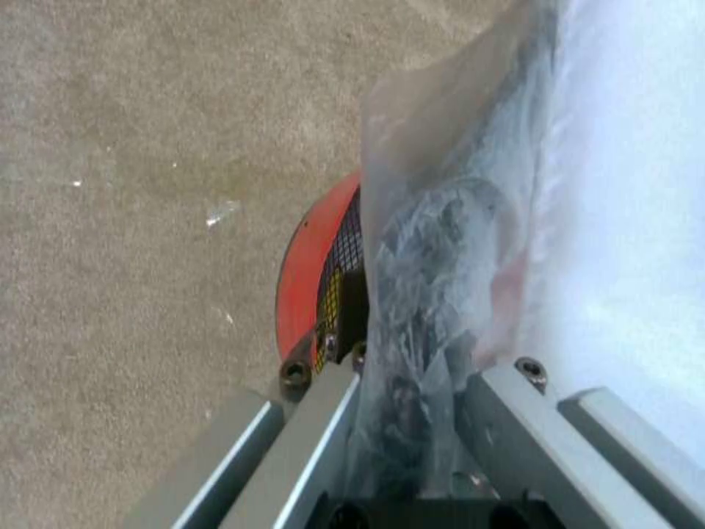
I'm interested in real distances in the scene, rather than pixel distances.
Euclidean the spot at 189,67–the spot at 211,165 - 4.0 inches.
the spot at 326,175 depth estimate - 18.0 inches.
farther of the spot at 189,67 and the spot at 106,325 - The spot at 189,67.
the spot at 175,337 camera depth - 13.8 inches.
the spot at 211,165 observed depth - 15.9 inches.
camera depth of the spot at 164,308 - 13.9 inches.
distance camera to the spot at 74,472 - 12.1 inches.
